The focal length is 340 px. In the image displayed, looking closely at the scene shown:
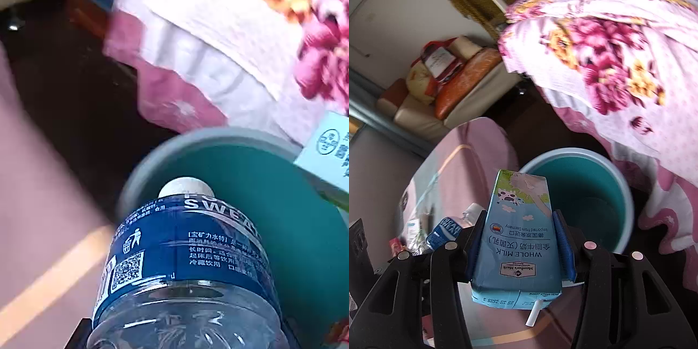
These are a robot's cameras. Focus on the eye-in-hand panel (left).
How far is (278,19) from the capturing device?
1.209ft

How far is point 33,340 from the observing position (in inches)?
5.99

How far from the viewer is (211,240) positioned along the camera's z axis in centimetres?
10.2

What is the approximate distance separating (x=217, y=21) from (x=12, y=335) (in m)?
0.428

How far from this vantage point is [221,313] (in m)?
0.086

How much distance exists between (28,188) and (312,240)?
300 mm

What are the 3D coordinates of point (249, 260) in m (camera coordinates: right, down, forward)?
(0.024, 0.026, 0.103)

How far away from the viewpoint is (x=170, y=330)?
0.083 m

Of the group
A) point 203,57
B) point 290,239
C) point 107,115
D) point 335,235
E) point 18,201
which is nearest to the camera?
point 18,201

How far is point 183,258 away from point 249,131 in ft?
0.828

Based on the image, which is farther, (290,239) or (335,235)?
(290,239)

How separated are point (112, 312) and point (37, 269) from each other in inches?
4.01

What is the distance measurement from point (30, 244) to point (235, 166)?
0.768 ft

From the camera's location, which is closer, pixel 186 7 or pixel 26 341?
pixel 26 341

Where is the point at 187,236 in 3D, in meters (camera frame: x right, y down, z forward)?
(0.004, 0.019, 0.103)

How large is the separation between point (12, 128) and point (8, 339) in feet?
0.462

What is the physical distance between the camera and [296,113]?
15.16 inches

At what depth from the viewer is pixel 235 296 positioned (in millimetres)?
90

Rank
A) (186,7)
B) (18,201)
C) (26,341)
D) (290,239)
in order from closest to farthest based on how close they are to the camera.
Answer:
(26,341) → (18,201) → (290,239) → (186,7)

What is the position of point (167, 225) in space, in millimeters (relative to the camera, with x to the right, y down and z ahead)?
(-2, 16, 107)

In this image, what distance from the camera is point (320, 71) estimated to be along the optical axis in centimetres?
34.5

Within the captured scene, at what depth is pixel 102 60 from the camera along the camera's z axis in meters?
1.035

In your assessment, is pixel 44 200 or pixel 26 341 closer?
pixel 26 341
